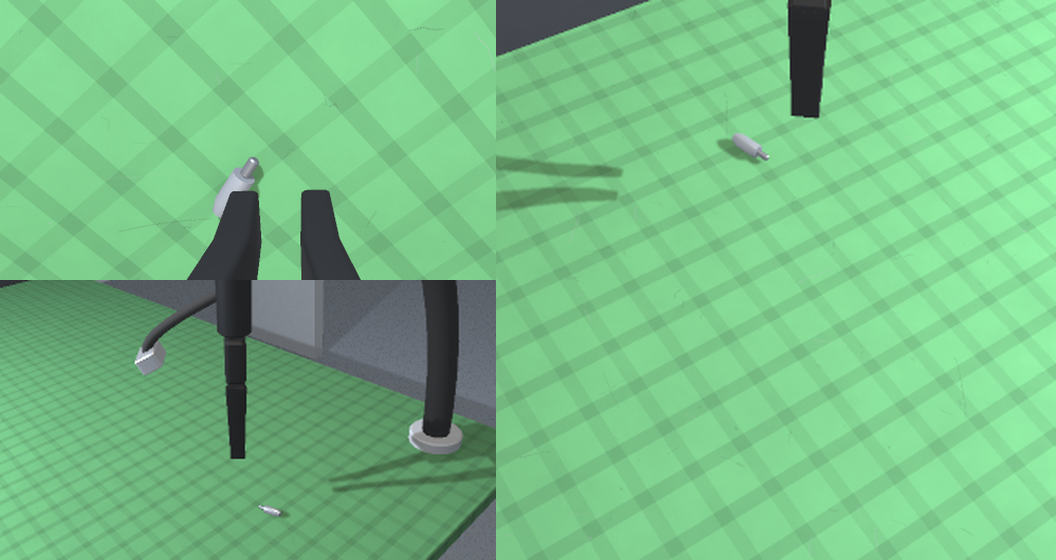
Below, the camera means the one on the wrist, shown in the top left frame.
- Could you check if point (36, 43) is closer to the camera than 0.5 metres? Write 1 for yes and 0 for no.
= 1
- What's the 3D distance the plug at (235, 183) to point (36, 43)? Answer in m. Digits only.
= 0.113
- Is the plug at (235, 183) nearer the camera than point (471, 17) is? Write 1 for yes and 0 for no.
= 0
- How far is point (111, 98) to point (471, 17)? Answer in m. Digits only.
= 0.174
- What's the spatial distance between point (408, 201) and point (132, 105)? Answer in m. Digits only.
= 0.148
